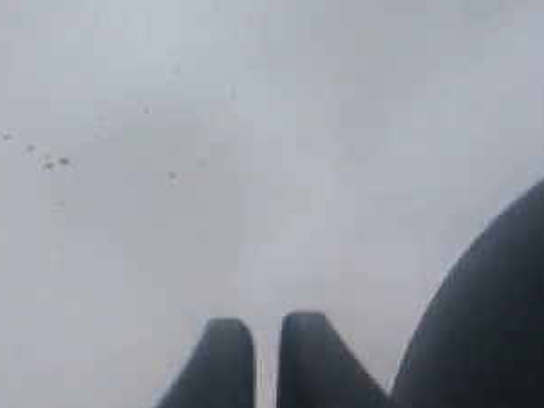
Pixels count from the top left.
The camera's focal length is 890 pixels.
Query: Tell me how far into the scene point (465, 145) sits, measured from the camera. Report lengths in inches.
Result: 26 inches.
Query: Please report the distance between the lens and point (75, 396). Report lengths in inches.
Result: 26 inches.
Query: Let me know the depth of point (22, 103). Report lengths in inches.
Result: 23 inches.
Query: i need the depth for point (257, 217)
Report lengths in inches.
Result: 25 inches.
